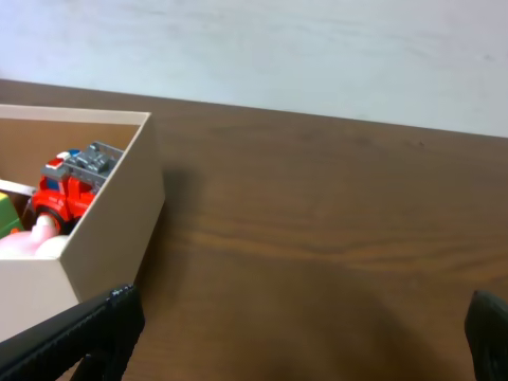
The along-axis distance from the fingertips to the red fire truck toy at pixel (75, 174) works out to 18.7cm.
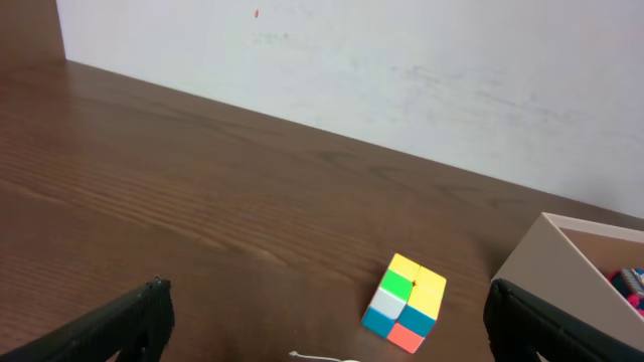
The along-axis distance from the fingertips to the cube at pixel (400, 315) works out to 11.6cm.
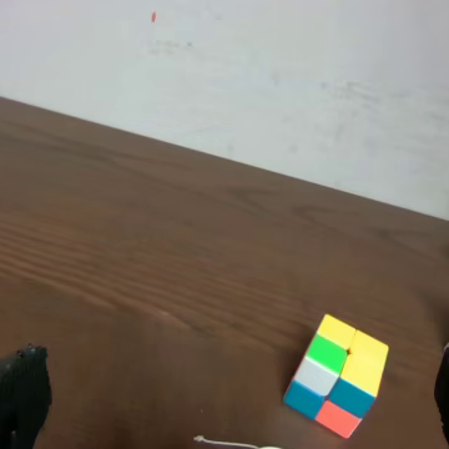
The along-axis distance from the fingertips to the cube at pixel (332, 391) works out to 11.6cm.
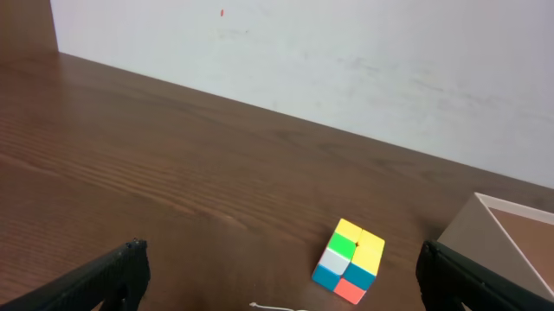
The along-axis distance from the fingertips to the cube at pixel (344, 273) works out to 11.5cm.
